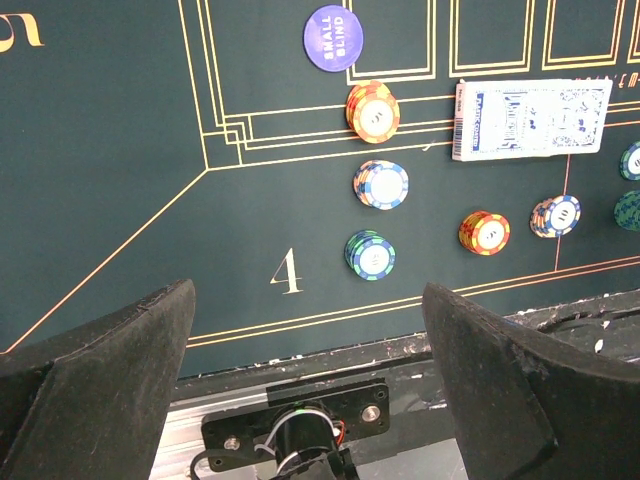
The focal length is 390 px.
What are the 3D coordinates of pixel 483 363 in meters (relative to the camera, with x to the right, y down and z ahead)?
(0.043, 0.030, 0.098)

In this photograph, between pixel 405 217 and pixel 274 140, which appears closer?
pixel 274 140

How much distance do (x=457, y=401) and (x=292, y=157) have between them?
253 mm

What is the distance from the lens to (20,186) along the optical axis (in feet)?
0.972

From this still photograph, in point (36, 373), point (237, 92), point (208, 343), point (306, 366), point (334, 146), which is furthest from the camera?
point (306, 366)

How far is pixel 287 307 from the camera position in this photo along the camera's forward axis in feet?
1.222

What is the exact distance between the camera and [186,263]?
34.0 cm

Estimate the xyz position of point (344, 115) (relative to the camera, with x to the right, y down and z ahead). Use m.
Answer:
(0.027, -0.107, 0.329)

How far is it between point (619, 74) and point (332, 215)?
30.6 cm

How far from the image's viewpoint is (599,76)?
365mm

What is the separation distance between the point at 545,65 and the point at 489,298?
0.759ft

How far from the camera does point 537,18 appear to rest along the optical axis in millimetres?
337

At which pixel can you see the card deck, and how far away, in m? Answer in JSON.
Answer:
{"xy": [530, 118], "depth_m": 0.343}

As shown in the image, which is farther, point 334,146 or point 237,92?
point 334,146

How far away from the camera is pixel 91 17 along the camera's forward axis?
0.273 m

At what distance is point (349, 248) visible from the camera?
36.0cm

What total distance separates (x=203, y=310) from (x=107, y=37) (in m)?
0.229

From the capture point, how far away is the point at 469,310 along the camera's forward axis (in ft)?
0.367
